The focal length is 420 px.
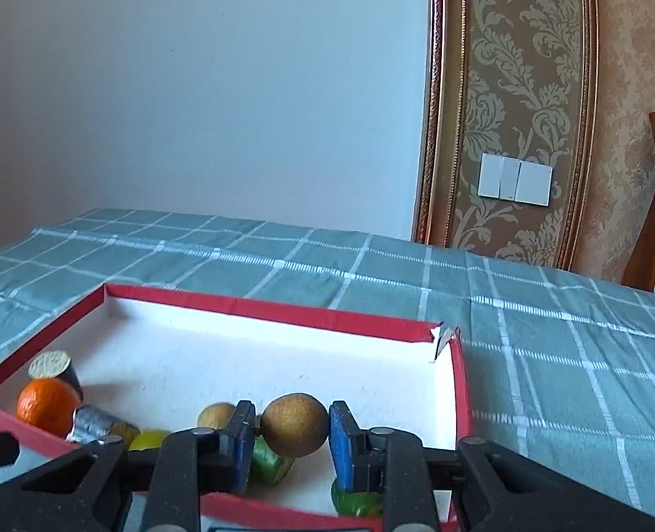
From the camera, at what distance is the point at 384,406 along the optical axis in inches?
11.02

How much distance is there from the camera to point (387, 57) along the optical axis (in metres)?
0.761

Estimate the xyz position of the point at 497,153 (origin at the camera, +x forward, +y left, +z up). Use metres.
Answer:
(0.787, -0.345, 0.231)

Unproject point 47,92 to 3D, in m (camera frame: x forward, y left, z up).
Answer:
(0.780, 0.645, 0.435)

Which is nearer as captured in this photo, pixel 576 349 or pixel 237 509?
pixel 237 509

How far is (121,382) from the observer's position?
0.277m

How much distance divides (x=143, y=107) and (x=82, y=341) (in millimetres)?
673

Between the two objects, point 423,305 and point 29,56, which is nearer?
point 423,305

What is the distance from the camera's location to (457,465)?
8.3 cm

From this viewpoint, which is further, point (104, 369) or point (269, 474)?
point (104, 369)

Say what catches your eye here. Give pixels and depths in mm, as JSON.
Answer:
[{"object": "small brown round fruit", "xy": [295, 425], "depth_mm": 123}]

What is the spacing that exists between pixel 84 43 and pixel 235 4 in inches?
14.21

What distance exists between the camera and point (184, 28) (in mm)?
757

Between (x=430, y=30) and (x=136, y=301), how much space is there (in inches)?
27.24

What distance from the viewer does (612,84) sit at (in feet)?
2.534

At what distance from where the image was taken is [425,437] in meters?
0.253

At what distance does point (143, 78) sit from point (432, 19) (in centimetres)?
60.2

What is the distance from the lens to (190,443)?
8.3cm
